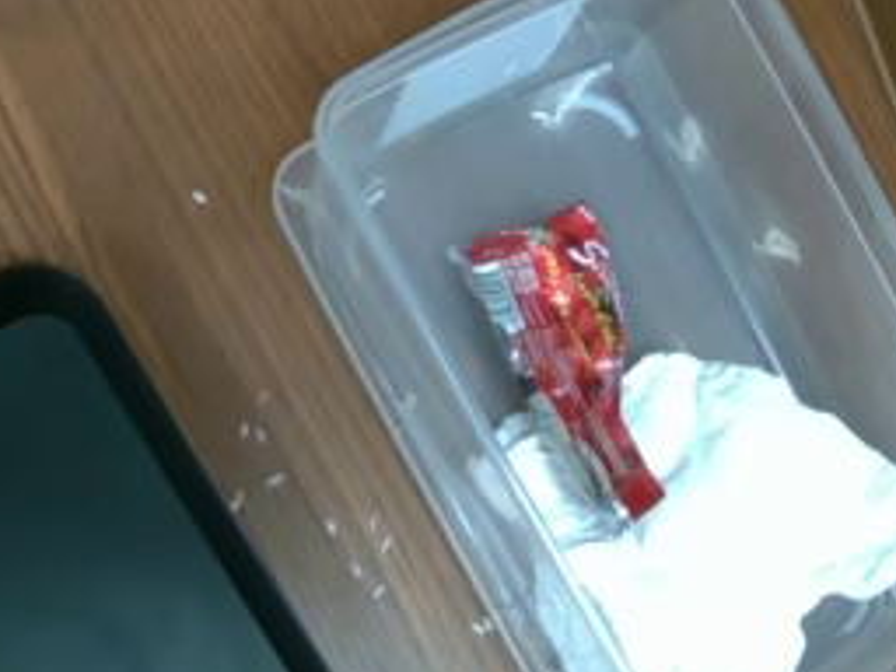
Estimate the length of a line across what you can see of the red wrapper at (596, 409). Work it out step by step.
Physical size ≈ 12.7 cm
Opposite edges: (525, 229), (639, 515)
Apparent size = √((639 - 525)² + (515 - 229)²) = 308 px
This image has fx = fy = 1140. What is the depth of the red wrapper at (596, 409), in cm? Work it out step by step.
Distance = focal length · physical size / apparent size = 1140 · 12.7 / 308 = 47.0 cm
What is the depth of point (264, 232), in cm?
45.7
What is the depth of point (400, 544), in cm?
46.5
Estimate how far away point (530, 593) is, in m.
0.472
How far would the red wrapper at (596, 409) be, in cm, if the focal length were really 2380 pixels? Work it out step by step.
Distance = focal length · physical size / apparent size = 2380 · 12.7 / 308 = 98.1 cm
